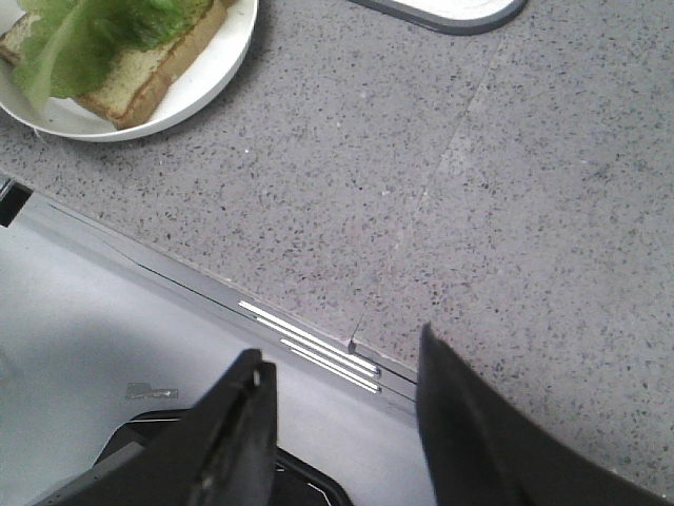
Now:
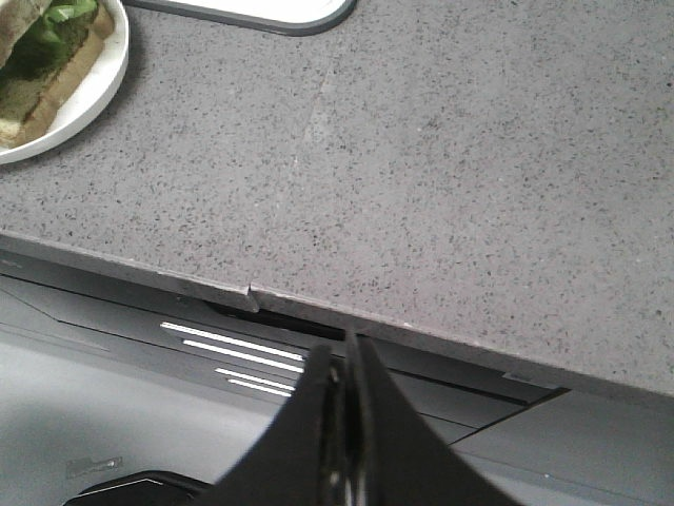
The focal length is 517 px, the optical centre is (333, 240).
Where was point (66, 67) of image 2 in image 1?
[184, 41]
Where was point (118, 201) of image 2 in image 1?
[222, 208]
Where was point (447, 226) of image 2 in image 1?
[600, 312]
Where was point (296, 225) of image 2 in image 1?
[415, 274]
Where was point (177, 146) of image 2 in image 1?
[294, 152]
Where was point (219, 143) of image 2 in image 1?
[340, 157]
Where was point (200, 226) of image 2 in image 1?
[307, 254]
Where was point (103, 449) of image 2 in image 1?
[162, 378]
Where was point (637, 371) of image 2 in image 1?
out of view
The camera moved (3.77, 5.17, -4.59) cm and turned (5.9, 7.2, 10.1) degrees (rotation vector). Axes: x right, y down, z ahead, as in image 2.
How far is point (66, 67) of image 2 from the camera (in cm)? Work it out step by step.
Match in image 1: (184, 41)
Lens distortion: small
Corrected for the turn = (184, 41) rotated by (-5.9, -7.2, -10.1) degrees = (88, 127)
Parallax in y = 127 - 67 = 60 px
Pixels from centre = 127 - 240 = -113 px
Depth = (focal length * move down - pixels from centre * move ahead) / parallax = (517 * 5.17 - (-113) * (-4.59)) / 60 = (2672.89 - 518.67) / 60 = 2154.22 / 60 = 35.9 cm
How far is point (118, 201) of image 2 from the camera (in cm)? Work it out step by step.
Match in image 1: (222, 208)
Lens distortion: small
Corrected for the turn = (222, 208) rotated by (-5.9, -7.2, -10.1) degrees = (153, 287)
Parallax in y = 287 - 201 = 86 px
Pixels from centre = 287 - 240 = 47 px
Depth = (focal length * move down - pixels from centre * move ahead) / parallax = (517 * 5.17 - 47 * (-4.59)) / 86 = (2672.89 - (-215.73)) / 86 = 2888.62 / 86 = 33.6 cm
